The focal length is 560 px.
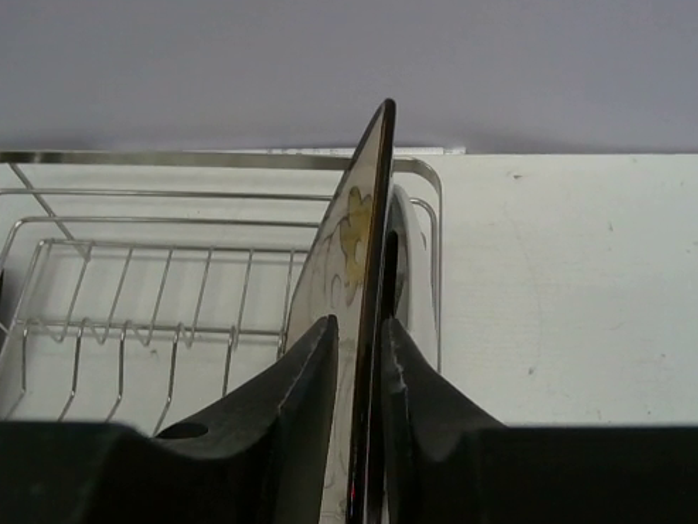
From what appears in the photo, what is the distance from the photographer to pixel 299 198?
446mm

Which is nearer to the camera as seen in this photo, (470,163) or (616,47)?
(616,47)

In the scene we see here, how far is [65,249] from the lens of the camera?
1.457 ft

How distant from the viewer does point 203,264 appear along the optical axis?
429mm

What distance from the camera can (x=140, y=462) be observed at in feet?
0.11

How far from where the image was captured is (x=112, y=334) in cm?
41.1

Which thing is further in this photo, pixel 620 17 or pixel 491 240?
pixel 491 240

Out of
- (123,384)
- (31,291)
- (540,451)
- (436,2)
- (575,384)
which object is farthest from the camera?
(31,291)

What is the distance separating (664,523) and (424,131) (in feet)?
1.42

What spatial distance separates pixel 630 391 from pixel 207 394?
0.942 ft

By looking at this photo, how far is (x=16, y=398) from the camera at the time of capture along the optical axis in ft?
1.29

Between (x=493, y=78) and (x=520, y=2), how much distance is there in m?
0.07

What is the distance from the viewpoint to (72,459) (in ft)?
0.11

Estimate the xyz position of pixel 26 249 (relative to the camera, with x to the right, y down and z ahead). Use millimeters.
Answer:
(-252, -9, 445)

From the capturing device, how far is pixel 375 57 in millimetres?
375

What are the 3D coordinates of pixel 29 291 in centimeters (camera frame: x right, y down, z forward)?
(-24.1, 2.2, 43.0)

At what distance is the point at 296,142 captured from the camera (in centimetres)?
46.5

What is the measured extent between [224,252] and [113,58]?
0.15m

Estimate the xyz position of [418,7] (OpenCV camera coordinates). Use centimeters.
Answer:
(4.2, -15.4, 33.6)

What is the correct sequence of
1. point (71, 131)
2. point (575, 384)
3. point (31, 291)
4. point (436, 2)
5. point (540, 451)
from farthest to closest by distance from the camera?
point (71, 131), point (31, 291), point (575, 384), point (436, 2), point (540, 451)

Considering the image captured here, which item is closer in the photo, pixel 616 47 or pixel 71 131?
pixel 616 47

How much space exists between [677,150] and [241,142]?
361 millimetres

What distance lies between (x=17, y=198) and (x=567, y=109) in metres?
0.45
